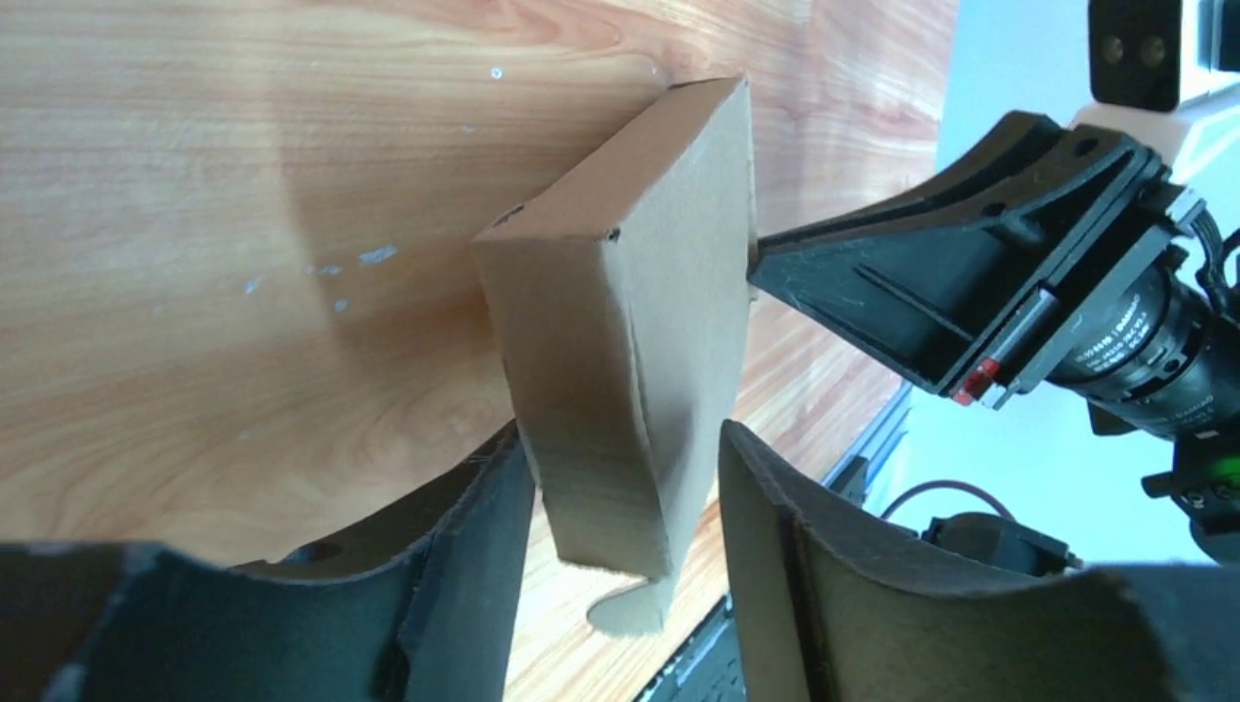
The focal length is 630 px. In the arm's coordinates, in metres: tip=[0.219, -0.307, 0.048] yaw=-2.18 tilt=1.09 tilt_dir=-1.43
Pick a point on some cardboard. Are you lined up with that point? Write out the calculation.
Cardboard: at (613, 262)
Where the gripper would land, going straight down: (625, 430)
Offset right in the image ≈ -0.033 m
Offset up in the image ≈ 0.043 m
Image right, in the arm's axes = (cos(yaw), sin(yaw)) = (cos(-2.18), sin(-2.18)) = (-0.572, -0.820)
Image up, in the arm's axes = (-sin(yaw), cos(yaw)) = (0.820, -0.572)
Move = offset right * image right + offset up * image up = -0.033 * (-0.572, -0.820) + 0.043 * (0.820, -0.572) = (0.054, 0.002) m
Goal = tip + move = (0.219, -0.307) + (0.054, 0.002) = (0.273, -0.305) m
Length of the move = sqrt(0.054^2 + 0.002^2) = 0.054 m
Lined up (within 0.02 m)? 0.054 >= 0.02, so no
